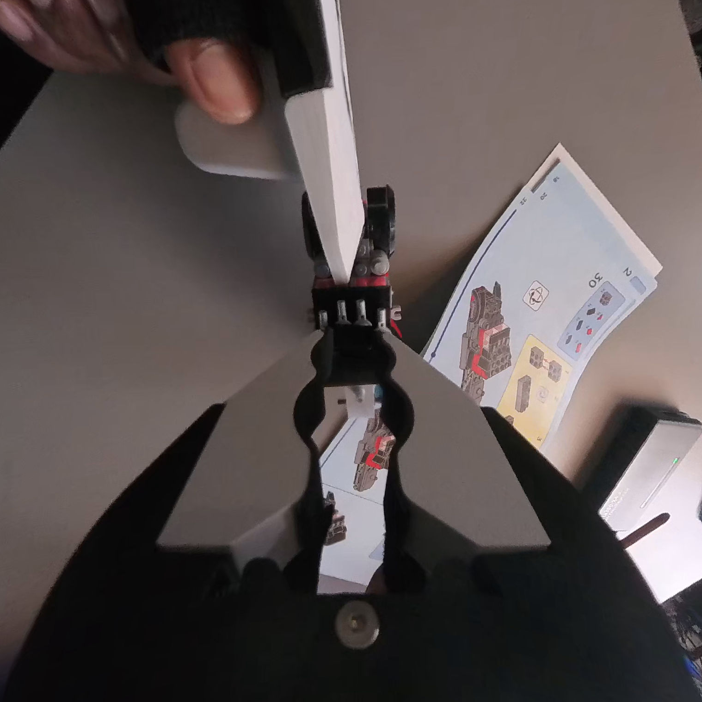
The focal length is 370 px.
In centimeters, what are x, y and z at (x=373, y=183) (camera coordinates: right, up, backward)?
(1.3, 9.3, -21.3)

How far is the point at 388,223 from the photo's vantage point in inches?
6.08

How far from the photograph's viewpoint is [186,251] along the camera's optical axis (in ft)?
0.697

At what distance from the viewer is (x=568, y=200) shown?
0.757 feet

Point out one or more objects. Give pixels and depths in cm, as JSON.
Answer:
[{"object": "open paper instruction booklet", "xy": [539, 309], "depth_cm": 25.5}]

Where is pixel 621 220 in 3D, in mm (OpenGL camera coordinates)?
(176, 84, -241)

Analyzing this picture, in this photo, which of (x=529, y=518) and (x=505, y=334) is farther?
(x=505, y=334)

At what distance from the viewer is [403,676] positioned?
0.044m

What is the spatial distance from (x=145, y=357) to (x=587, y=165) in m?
0.291

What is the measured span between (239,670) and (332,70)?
0.135 meters

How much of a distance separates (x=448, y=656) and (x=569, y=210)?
25.8 centimetres

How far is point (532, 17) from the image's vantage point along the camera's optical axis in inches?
7.59

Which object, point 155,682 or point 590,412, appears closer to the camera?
point 155,682

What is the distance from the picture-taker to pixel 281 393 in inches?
3.89

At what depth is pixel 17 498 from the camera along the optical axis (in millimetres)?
257

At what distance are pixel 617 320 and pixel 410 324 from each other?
0.158 metres

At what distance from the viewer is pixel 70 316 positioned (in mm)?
216

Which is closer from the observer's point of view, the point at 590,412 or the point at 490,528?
the point at 490,528
